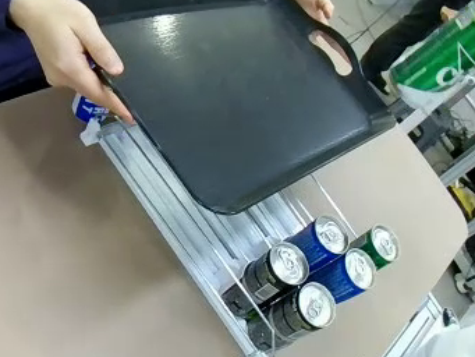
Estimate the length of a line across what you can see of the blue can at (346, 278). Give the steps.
Physical span ≈ 4.6 cm
Opposite edges: (335, 261), (356, 294)
Apparent span = √((356 − 335)² + (294 − 261)²) = 39 px
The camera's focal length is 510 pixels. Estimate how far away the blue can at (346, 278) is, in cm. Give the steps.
Depth = focal length × physical span / apparent span = 510 × 4.6 / 39 = 60.2 cm
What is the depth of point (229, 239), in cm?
68.0
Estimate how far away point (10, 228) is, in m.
0.565
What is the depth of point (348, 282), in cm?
55.9
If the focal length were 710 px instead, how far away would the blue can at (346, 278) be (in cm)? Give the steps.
Depth = focal length × physical span / apparent span = 710 × 4.6 / 39 = 83.7 cm
